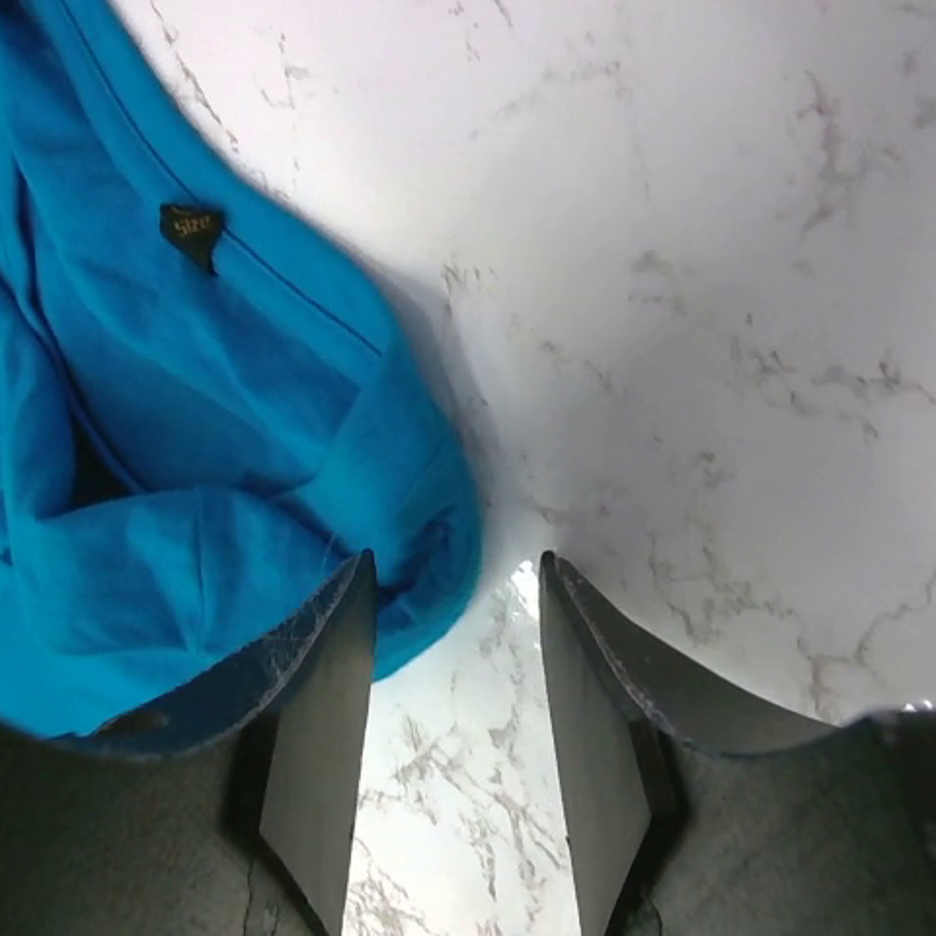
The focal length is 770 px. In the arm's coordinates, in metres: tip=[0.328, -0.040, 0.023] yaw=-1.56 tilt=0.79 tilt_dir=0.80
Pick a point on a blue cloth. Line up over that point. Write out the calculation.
Blue cloth: pixel (117, 449)
Where the gripper would land: (489, 556)
Offset right in the image ≈ -0.128 m
Offset up in the image ≈ 0.001 m
Image right, in the arm's axes = (cos(yaw), sin(yaw)) = (cos(-1.56), sin(-1.56)) = (0.011, -1.000)
Image up, in the arm's axes = (-sin(yaw), cos(yaw)) = (1.000, 0.011)
Move = offset right × image right + offset up × image up = -0.128 × (0.011, -1.000) + 0.001 × (1.000, 0.011) = (0.000, 0.128) m
New position = tip + move = (0.328, -0.040) + (0.000, 0.128) = (0.328, 0.088) m
Length of the move = √(0.000² + 0.128²) = 0.128 m
Lined up before the move (within 0.02 m)? 0.128 ≥ 0.02, so no
